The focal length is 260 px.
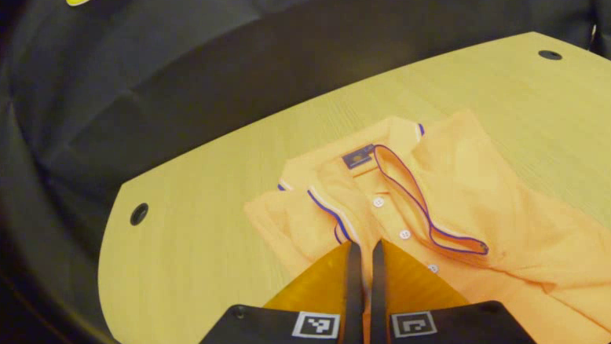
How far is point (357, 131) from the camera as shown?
0.335m

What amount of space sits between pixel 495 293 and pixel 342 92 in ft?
1.417

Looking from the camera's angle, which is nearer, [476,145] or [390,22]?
[476,145]

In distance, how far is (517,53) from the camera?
317mm

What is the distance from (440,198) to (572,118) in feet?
0.774

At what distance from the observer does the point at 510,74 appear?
281mm

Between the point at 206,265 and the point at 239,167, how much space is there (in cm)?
18.1

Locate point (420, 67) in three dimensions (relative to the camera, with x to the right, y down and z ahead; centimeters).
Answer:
(21.5, -22.5, 40.4)

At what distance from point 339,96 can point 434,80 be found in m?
0.176

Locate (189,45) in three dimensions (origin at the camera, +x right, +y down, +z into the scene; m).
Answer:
(-0.242, -0.258, 0.393)

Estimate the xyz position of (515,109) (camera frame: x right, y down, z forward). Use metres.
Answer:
(0.267, -0.084, 0.230)

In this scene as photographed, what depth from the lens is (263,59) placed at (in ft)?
1.395

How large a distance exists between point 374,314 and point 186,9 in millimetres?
548

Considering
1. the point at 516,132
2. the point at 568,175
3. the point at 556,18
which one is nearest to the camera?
the point at 568,175

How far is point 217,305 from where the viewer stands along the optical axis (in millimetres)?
214

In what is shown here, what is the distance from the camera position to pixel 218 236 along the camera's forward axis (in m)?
0.291

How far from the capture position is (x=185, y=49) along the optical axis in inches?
15.62

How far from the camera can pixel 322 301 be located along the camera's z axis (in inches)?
3.40

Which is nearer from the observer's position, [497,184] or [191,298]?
[497,184]

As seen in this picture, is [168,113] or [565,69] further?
[168,113]

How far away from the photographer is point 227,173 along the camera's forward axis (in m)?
0.390

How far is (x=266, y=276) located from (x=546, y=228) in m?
0.247

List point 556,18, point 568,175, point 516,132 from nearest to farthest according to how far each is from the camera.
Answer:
point 568,175 < point 516,132 < point 556,18
